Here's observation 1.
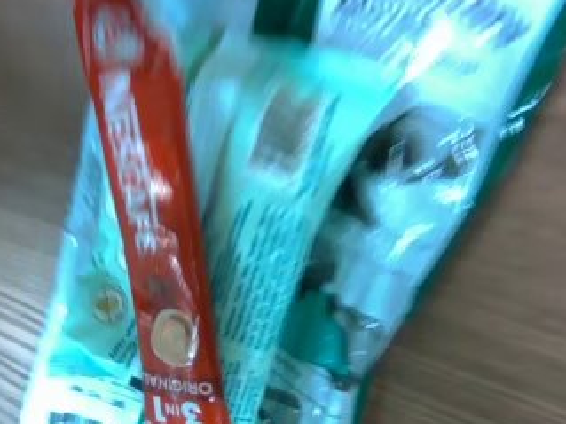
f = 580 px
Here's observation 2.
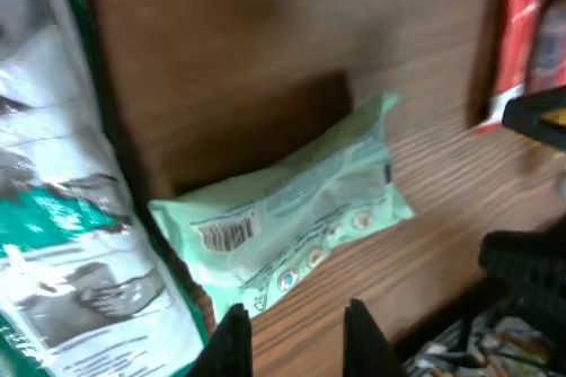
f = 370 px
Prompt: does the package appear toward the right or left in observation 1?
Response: right

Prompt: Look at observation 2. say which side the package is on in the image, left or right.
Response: left

